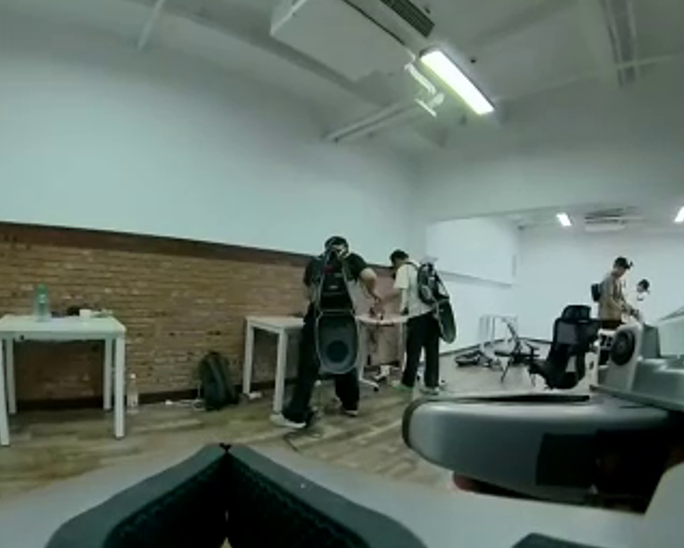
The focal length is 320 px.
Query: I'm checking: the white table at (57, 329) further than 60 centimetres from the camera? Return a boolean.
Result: true
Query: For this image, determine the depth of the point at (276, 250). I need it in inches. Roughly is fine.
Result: 123 inches
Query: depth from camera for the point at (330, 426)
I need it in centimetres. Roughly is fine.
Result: 250 centimetres
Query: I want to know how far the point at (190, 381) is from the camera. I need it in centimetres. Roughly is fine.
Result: 257 centimetres
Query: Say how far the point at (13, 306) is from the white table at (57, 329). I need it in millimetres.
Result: 690 millimetres
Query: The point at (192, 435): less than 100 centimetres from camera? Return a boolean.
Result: false
